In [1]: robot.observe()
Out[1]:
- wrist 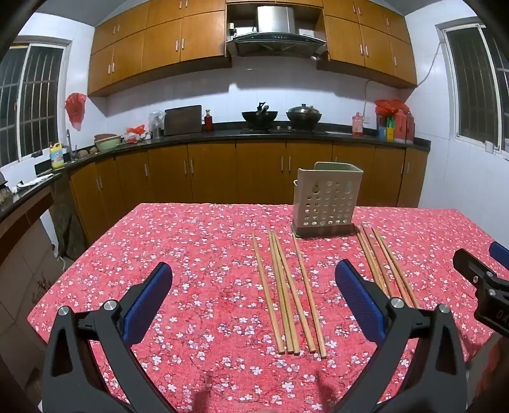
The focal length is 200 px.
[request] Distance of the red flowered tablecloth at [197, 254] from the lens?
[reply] 0.34 m.
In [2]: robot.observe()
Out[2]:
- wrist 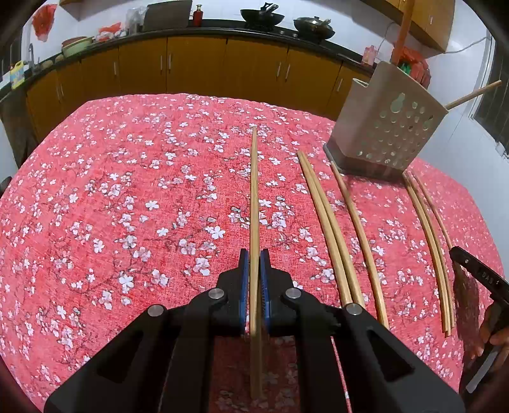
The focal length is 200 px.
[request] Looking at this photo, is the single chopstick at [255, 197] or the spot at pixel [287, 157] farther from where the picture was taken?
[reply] The spot at pixel [287, 157].
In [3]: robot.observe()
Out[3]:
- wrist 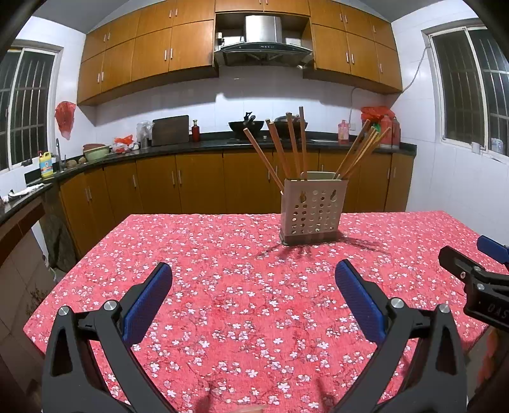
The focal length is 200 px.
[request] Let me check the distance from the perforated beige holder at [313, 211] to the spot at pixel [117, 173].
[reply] 1.69 m.
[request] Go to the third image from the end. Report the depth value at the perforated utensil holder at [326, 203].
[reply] 0.37 m.
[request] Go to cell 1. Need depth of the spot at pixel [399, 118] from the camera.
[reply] 1.44 m.
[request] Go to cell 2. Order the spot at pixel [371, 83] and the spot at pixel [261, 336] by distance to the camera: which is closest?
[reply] The spot at pixel [261, 336].
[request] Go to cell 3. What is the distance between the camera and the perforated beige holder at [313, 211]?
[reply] 0.38 m.
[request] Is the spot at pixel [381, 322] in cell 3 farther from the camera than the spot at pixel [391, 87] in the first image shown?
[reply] Nope.
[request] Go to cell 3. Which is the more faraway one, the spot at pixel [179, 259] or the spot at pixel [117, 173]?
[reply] The spot at pixel [117, 173].
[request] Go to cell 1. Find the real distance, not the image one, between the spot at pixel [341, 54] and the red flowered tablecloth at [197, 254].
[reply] 1.93 m.
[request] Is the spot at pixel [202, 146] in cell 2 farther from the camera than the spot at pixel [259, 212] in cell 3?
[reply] Nope.
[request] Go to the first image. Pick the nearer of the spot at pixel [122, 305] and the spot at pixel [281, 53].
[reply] The spot at pixel [122, 305].
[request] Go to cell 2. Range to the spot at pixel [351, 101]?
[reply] 0.17 m.
